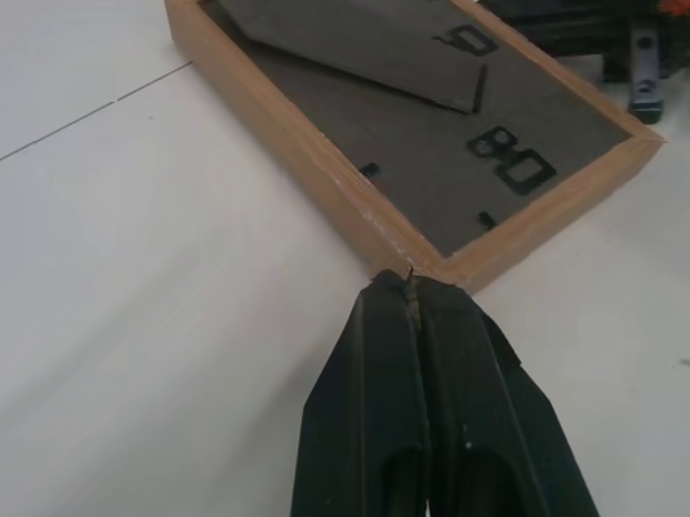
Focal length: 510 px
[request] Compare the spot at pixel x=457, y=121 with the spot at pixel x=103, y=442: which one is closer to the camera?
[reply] The spot at pixel x=103, y=442.
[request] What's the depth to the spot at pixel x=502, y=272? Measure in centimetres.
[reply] About 16.7 cm.
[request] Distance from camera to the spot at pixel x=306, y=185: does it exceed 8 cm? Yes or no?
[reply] Yes.
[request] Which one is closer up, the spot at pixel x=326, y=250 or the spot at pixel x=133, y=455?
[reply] The spot at pixel x=133, y=455.
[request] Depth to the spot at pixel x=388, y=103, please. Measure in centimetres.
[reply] About 18.8 cm.
